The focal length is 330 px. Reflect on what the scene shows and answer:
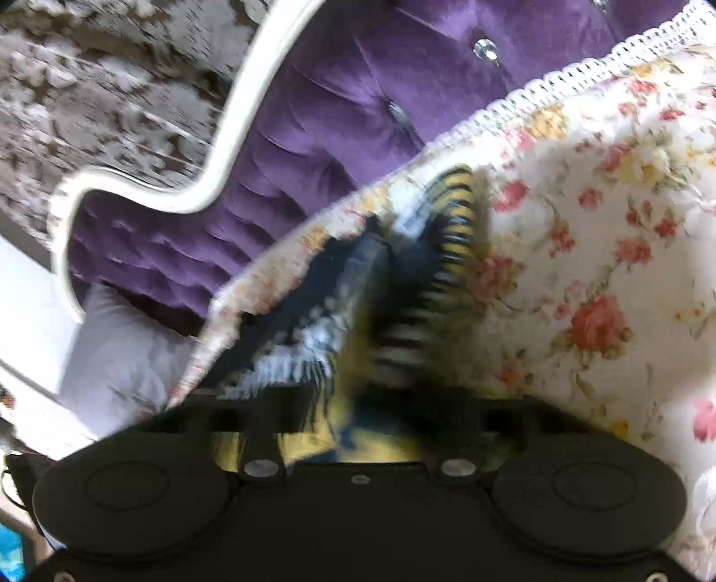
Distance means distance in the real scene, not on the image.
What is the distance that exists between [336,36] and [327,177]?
0.149 meters

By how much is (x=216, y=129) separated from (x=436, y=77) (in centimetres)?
31.9

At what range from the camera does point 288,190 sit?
1.195ft

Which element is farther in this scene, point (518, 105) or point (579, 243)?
point (518, 105)

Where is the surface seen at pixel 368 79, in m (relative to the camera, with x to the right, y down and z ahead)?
(0.004, -0.169, 0.223)

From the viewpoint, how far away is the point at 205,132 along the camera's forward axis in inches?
15.39

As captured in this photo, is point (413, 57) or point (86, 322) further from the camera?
point (86, 322)

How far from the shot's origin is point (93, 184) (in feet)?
1.734

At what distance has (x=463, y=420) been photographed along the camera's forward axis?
75 millimetres

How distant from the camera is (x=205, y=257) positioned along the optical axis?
575mm

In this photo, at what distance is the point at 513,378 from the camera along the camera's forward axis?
11.9 centimetres

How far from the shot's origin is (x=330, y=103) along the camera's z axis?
0.252m

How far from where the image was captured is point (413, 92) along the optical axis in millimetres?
221

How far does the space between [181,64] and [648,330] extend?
542mm

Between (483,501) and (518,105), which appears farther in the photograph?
(518,105)

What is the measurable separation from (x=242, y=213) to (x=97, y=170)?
42.6cm

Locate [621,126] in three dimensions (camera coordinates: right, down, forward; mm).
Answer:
(135, -88, 118)

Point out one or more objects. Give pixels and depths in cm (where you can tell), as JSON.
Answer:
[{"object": "headboard", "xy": [335, 134], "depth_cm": 27.7}, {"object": "sweater", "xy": [402, 286]}, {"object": "sheet", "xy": [581, 268], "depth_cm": 11.5}, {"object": "white pillow", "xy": [121, 354], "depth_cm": 56.5}]
